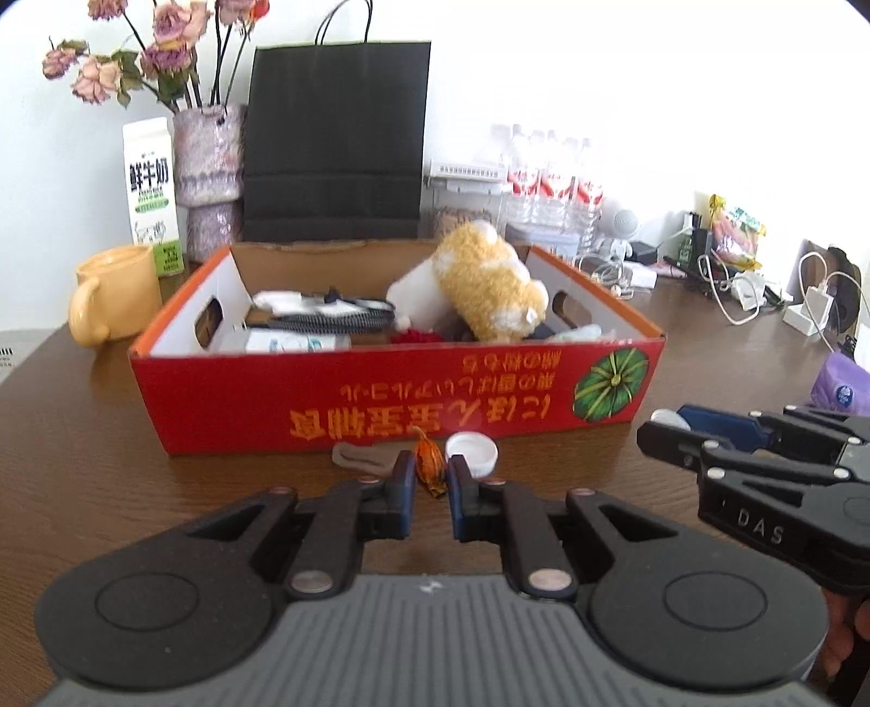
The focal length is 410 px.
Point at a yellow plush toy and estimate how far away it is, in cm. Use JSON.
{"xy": [482, 276], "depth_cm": 25.8}
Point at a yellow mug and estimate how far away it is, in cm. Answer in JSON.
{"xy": [116, 300], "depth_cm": 30.8}
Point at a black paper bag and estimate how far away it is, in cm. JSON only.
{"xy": [336, 116], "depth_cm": 46.8}
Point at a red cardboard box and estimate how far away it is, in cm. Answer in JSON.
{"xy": [210, 403], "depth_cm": 19.4}
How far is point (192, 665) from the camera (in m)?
0.04
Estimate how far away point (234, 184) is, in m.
0.50
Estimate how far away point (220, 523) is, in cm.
7.6
